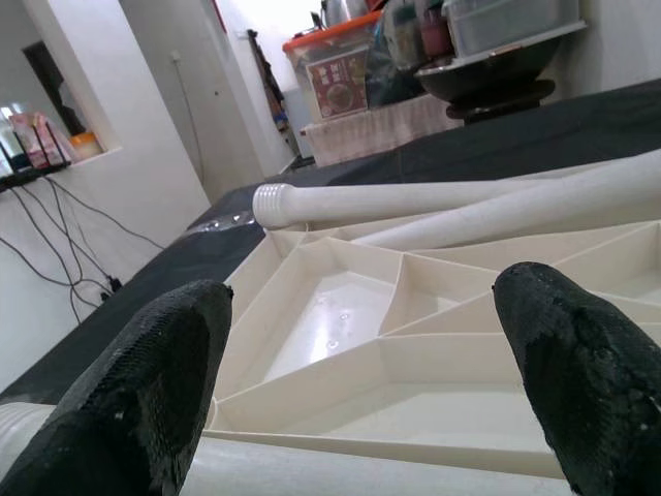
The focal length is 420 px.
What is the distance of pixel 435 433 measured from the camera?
0.21 metres

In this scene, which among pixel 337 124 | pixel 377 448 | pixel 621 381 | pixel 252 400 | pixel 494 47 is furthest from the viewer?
pixel 337 124

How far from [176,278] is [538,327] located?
518mm

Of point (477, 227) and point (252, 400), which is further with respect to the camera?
point (477, 227)

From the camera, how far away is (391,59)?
1.29 metres

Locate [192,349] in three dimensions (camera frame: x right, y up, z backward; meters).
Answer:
(-0.026, -0.019, -0.079)

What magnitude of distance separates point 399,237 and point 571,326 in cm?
30.4

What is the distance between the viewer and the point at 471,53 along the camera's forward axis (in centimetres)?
98.5

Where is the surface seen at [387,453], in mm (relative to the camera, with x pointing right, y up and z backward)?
(23, -84, -173)

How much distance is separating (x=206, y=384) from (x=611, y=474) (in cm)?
7.1

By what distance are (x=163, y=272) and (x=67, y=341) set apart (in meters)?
0.14

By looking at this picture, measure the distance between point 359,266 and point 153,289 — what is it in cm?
28.7

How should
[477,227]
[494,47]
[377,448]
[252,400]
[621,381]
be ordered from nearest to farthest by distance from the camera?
1. [621,381]
2. [377,448]
3. [252,400]
4. [477,227]
5. [494,47]

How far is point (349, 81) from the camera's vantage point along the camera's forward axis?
4.388 ft

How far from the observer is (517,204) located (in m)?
0.33

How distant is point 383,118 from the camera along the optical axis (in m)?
1.35

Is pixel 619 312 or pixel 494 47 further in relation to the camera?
pixel 494 47

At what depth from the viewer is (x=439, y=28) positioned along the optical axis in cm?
127.0

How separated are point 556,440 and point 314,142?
4.580 feet

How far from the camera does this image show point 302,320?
0.35 metres

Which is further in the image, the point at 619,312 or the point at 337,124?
the point at 337,124

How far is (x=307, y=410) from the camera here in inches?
9.55

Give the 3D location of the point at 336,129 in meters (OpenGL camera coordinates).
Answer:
(0.014, 0.385, -1.388)
